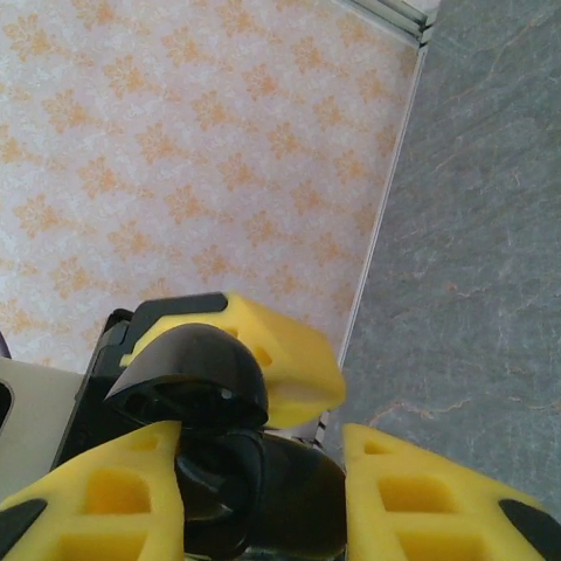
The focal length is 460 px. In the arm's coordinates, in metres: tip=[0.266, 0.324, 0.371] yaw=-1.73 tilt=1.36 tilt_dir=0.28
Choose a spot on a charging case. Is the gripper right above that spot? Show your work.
Charging case: at (242, 498)
Going straight down, the gripper lands at: (271, 448)
Offset right in the image ~ 0.013 m (measured in the arm's xy plane; from this camera angle, the point appears left of the landing spot)
Offset up in the image ~ -0.013 m
Image right, in the arm's axes = (cos(yaw), sin(yaw)) = (cos(-1.73), sin(-1.73)) = (-0.159, -0.987)
Image up, in the arm's axes = (-sin(yaw), cos(yaw)) = (0.987, -0.159)
Move = offset right * image right + offset up * image up = 0.013 * (-0.159, -0.987) + (-0.013) * (0.987, -0.159) = (-0.015, -0.011) m
Goal = tip + move = (0.266, 0.324) + (-0.015, -0.011) = (0.251, 0.313) m
Length of the move = sqrt((-0.015)**2 + (-0.011)**2) = 0.019 m
Lined up (within 0.02 m)? 0.019 < 0.02, so yes
